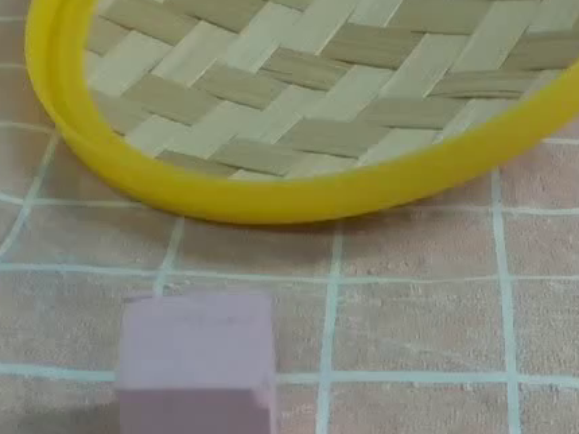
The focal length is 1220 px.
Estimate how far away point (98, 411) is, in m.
0.310
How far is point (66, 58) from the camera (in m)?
0.424
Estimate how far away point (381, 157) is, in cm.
36.3
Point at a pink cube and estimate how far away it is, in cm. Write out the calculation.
Location: (194, 380)
Endpoints: (116, 395), (275, 392)
Size in pixels = sqrt((275 - 116)**2 + (395 - 392)**2) = 159 px
Physical size ~ 3.5 cm
Distance = focal length * physical size / size in pixels = 1220 * 3.5 / 159 = 26.9 cm
